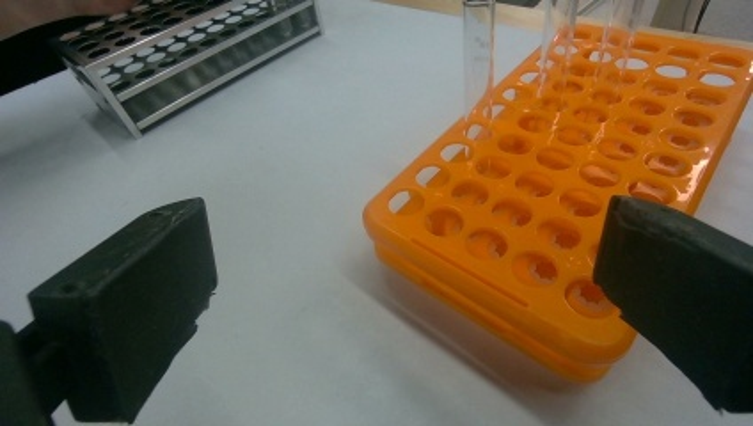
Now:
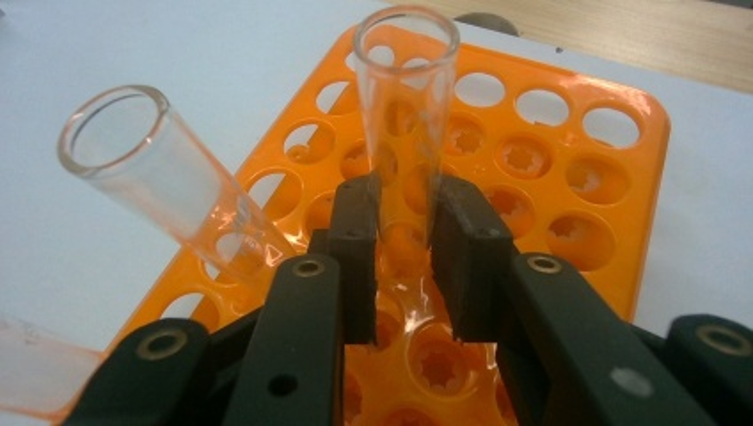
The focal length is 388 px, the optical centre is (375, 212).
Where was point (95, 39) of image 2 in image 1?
[374, 55]
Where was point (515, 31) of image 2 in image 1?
hidden
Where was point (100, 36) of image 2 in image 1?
[377, 53]
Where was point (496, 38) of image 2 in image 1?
hidden
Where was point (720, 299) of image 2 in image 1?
out of view
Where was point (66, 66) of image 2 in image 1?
[359, 65]
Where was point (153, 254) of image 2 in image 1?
[422, 143]
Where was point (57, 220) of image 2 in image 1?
[364, 126]
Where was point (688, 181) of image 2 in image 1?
out of view
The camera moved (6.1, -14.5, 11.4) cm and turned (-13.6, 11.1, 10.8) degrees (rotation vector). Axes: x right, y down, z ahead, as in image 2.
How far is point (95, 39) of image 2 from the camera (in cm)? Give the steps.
Same point in image 1: (374, 55)
Lens distortion: small
Without the rotation = (374, 55) rotated by (13.6, -11.1, -10.8) degrees = (248, -61)
Shift in x = 248 − 95 = 153 px
Pixels from centre = 248 − 375 = -127 px
Depth = (focal length × move right − pixels from centre × move ahead) ÷ shift = (388 × 6.1 − (-127) × 11.4) ÷ 153 = (2366.8 − (-1447.8)) ÷ 153 = 3814.6 ÷ 153 = 24.9 cm
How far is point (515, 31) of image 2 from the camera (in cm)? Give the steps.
Same point in image 1: hidden, so can't triangulate
Depth ≈ 24.9 cm
